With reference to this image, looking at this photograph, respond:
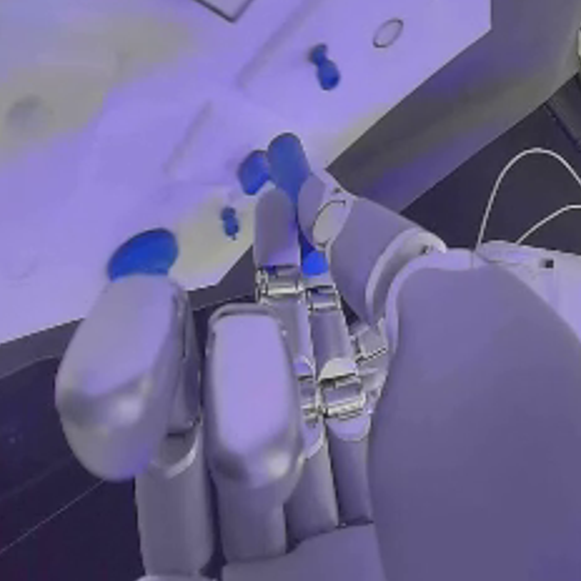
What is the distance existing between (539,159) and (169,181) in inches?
27.82

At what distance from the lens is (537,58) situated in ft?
1.090

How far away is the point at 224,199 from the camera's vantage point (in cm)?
28.7

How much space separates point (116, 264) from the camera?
0.852 feet

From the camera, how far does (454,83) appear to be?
0.313 meters

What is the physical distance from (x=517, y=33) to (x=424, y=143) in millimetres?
188

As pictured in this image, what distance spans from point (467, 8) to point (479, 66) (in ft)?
0.386

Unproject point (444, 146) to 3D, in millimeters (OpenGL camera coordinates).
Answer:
(234, 190, -486)

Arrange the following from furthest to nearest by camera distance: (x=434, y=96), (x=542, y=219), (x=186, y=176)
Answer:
(x=542, y=219)
(x=434, y=96)
(x=186, y=176)

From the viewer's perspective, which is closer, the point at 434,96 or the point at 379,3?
the point at 379,3

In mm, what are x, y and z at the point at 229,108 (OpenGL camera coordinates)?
(-41, 87, -201)

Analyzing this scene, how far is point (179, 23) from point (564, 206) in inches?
29.36

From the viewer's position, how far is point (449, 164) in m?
0.594

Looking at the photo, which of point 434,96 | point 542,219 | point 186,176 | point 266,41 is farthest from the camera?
point 542,219

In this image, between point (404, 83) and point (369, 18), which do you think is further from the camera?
point (404, 83)

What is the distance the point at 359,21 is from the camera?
0.589 ft

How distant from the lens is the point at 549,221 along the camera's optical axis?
1.841 feet

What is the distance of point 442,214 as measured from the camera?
676mm

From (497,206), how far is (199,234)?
23.83 inches

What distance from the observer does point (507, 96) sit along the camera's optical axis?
412 mm

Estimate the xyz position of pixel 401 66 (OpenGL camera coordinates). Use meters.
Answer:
(0.080, 0.145, -0.241)

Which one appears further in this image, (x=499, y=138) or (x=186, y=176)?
(x=499, y=138)
